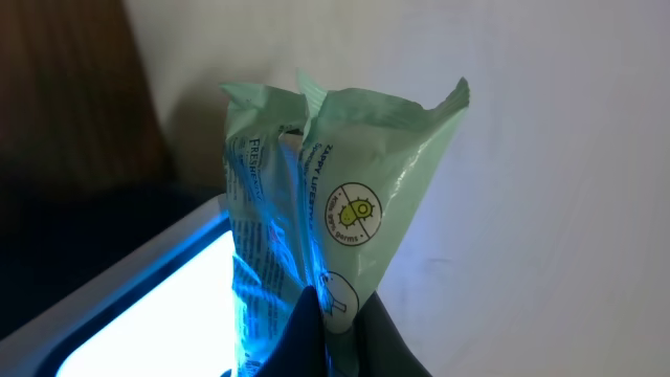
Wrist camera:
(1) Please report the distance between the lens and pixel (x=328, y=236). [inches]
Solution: I'd estimate 3.1 in.
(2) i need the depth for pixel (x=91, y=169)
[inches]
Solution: Roughly 6.3 in from the viewpoint.
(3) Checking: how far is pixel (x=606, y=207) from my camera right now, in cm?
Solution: Depth: 14.8 cm.
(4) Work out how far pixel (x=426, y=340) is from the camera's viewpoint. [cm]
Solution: The depth is 21.4 cm.
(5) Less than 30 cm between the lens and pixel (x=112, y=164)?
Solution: yes
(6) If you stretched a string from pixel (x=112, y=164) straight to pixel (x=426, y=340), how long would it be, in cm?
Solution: That's roughly 20.7 cm.
